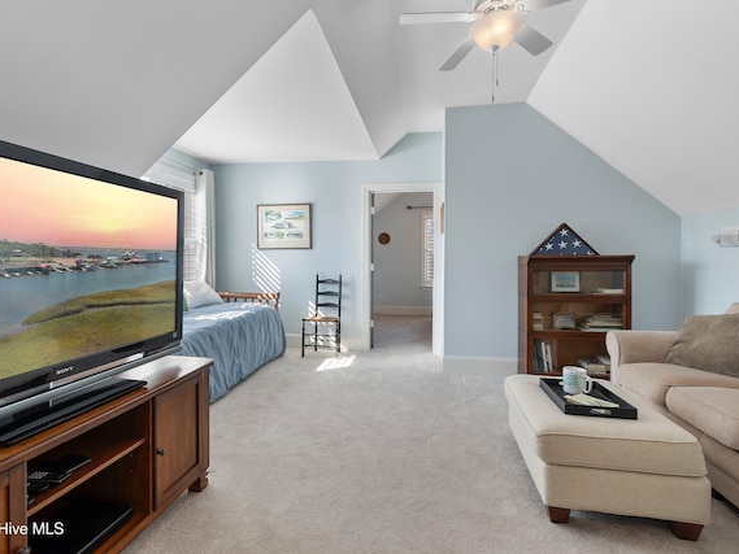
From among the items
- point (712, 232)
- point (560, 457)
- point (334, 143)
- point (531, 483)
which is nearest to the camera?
point (560, 457)

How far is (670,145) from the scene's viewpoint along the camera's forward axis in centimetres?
297

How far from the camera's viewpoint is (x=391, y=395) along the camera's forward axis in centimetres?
334

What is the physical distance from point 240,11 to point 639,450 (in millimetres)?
2469

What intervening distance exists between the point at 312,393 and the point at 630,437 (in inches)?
91.6

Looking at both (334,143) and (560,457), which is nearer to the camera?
(560,457)

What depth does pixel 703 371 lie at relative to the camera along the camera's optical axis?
7.77ft

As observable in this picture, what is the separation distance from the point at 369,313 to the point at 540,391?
296cm

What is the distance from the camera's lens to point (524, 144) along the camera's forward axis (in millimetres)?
3908

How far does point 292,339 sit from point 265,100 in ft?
9.77

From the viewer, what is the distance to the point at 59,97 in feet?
4.99

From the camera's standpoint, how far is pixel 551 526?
5.66ft

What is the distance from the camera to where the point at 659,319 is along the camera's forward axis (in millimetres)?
3810

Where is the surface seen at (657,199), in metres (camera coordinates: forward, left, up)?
(3.77, -2.64, 0.72)

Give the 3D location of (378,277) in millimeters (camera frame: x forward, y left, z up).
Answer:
(8139, -173, 2)

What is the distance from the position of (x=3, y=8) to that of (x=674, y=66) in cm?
309

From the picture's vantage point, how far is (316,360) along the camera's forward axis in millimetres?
4496

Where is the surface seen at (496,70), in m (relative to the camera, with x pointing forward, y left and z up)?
(3.21, -1.00, 1.63)

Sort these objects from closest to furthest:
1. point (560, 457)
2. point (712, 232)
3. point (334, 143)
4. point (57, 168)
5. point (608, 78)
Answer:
point (57, 168), point (560, 457), point (608, 78), point (712, 232), point (334, 143)

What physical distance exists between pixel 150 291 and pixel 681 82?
3.12 metres

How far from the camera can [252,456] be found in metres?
2.28

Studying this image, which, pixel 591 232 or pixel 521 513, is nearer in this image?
pixel 521 513
